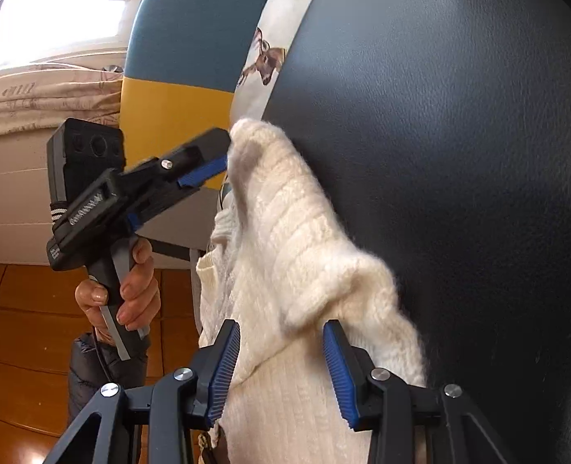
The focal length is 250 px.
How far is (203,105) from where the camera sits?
71.9cm

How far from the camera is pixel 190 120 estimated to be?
749 mm

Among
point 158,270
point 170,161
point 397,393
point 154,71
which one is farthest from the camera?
point 158,270

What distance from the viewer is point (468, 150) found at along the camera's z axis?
6.4 cm

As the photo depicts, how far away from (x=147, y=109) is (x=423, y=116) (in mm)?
899

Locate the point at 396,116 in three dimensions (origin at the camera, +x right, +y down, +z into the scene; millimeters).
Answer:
(48, -52, 95)

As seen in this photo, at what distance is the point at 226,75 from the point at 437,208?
786mm

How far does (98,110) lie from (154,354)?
1283 millimetres

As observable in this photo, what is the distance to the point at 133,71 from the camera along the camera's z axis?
0.60 metres

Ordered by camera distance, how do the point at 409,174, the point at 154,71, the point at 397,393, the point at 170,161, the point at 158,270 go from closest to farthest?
1. the point at 397,393
2. the point at 409,174
3. the point at 170,161
4. the point at 154,71
5. the point at 158,270

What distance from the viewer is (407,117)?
89 mm

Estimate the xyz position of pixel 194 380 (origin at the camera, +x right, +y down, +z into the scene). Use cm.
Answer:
(-3.0, 4.7, 6.7)

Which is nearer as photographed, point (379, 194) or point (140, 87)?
point (379, 194)

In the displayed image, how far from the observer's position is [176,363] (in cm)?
120.4

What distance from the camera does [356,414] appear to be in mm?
57

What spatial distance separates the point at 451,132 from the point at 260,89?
56.1 centimetres

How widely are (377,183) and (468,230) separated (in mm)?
51

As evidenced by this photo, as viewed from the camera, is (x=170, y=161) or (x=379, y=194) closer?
(x=379, y=194)

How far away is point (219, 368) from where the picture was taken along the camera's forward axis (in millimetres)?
76

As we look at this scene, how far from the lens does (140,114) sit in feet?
2.33

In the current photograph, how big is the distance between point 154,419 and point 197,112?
86.1 cm

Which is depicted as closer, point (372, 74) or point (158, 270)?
point (372, 74)

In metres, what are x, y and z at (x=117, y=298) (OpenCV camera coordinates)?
(-0.138, 0.051, 0.167)
